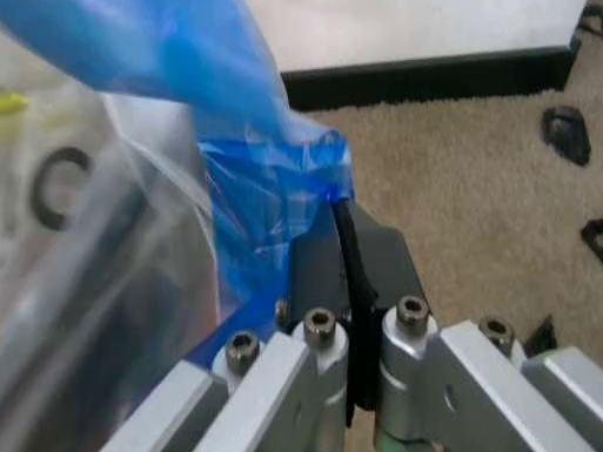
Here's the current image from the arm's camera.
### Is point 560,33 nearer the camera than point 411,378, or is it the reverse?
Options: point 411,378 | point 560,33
point 411,378

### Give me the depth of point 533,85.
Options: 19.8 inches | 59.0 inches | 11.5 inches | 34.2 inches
19.8 inches

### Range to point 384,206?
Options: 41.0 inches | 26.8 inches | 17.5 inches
17.5 inches

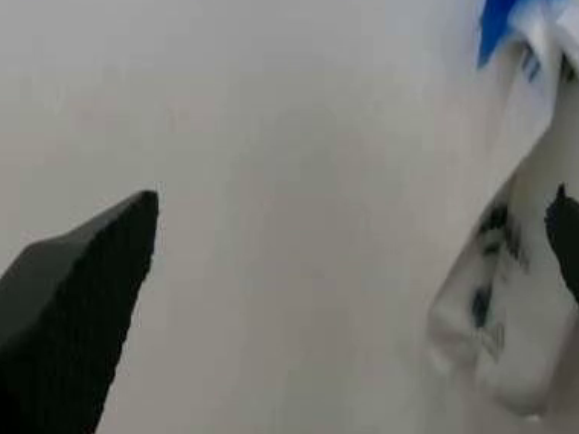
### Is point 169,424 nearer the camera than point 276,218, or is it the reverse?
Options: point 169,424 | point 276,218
point 276,218

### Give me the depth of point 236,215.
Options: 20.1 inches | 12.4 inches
20.1 inches

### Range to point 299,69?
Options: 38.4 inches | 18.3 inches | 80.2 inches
18.3 inches

